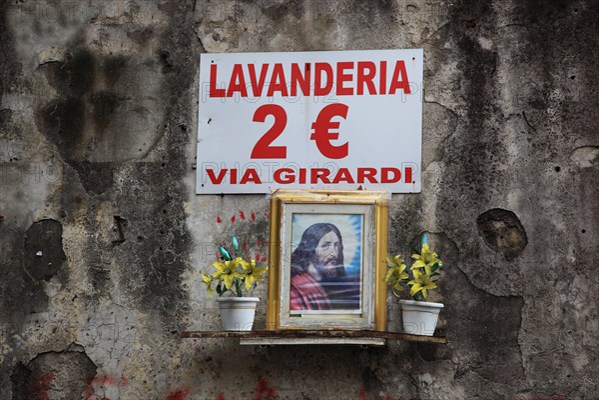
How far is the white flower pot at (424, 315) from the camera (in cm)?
507.4
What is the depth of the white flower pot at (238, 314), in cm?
512.5
